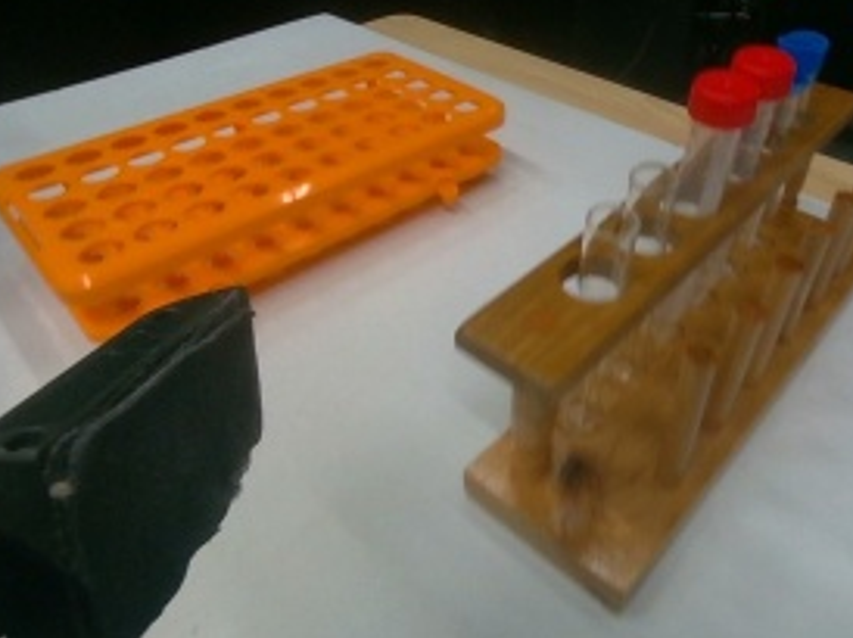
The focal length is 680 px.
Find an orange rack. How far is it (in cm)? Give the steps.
Pixel: (179, 206)
Opposite edges: (31, 259), (498, 104)
Size in the image = sqrt((498 - 31)^2 + (259 - 104)^2) = 492 px
Actual size ≈ 23.9 cm
Depth = focal length * actual size / size in the image = 680 * 23.9 / 492 = 33.0 cm
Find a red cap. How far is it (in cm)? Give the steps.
Pixel: (723, 94)
Opposite edges: (689, 98), (758, 98)
Size in the image = 758 - 689 = 69 px
Actual size ≈ 2.0 cm
Depth = focal length * actual size / size in the image = 680 * 2.0 / 69 = 19.7 cm
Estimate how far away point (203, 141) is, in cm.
36.9
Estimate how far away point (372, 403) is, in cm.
27.9
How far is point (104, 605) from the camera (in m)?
0.061
